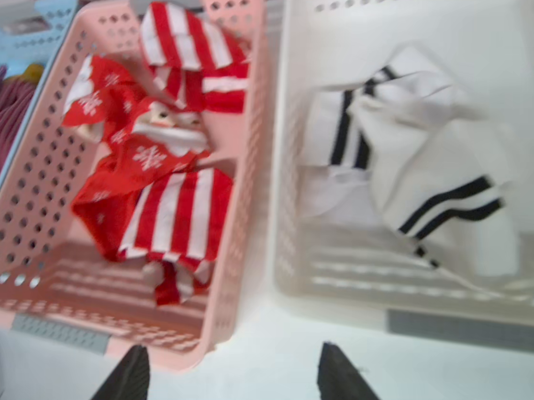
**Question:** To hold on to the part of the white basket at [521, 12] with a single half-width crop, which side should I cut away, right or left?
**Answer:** Left.

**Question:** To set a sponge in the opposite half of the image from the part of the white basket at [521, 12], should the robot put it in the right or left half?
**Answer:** Left.

